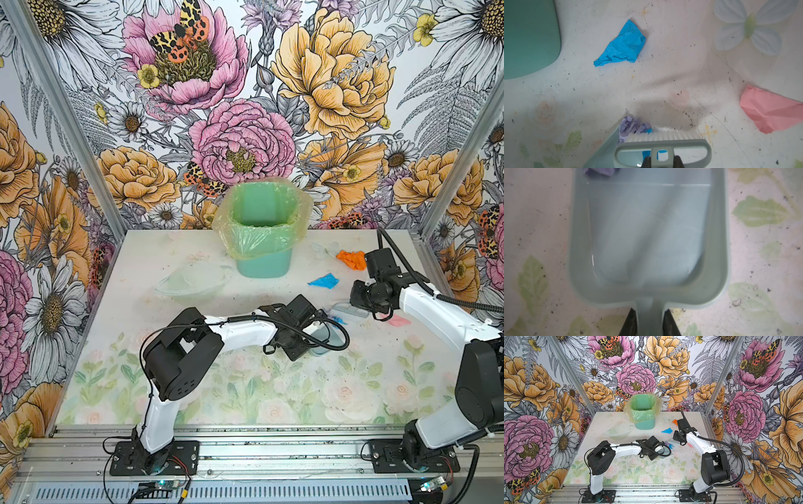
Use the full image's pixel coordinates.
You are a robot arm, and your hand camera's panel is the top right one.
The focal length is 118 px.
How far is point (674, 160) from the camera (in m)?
0.082
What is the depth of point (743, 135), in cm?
17.0
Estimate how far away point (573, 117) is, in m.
0.234
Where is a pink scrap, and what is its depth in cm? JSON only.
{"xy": [776, 109], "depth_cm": 15.8}
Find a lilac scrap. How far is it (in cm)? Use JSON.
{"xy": [629, 127], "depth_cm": 20.1}
